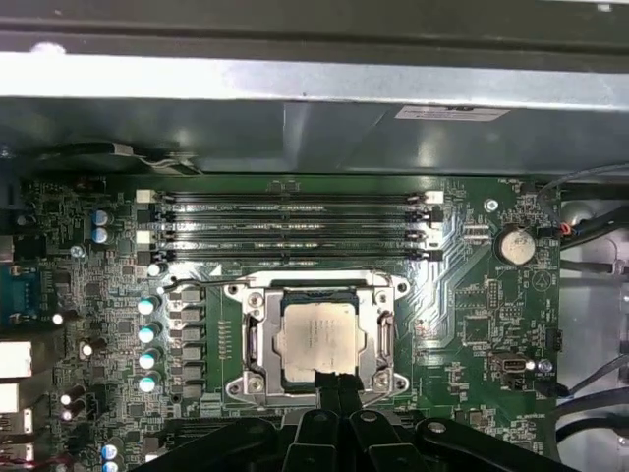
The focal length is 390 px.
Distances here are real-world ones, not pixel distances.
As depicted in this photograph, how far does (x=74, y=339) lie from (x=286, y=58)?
8.26 inches

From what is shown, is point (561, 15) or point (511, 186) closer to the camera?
point (561, 15)

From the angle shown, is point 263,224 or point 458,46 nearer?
point 458,46

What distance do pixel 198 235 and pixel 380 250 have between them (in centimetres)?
10.2

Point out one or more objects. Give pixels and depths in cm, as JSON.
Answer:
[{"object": "socket", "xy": [257, 340], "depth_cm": 21.2}]

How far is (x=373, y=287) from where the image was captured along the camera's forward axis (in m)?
0.217

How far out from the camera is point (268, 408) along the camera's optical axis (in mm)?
214

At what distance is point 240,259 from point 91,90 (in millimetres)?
156

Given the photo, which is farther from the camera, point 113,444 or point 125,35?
point 113,444

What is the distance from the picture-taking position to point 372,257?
22.0 cm

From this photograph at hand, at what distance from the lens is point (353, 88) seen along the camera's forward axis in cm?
6.7

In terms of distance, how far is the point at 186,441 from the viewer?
21.1cm

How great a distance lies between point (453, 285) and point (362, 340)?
6.3 centimetres

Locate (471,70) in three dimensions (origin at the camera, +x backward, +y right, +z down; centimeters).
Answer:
(-6.8, 2.8, -3.0)

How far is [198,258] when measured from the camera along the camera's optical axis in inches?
8.42

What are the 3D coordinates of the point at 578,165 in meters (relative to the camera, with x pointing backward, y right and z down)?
(-0.181, 0.125, -0.036)

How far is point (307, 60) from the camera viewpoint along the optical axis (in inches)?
2.59

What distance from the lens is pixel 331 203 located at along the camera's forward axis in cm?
21.7
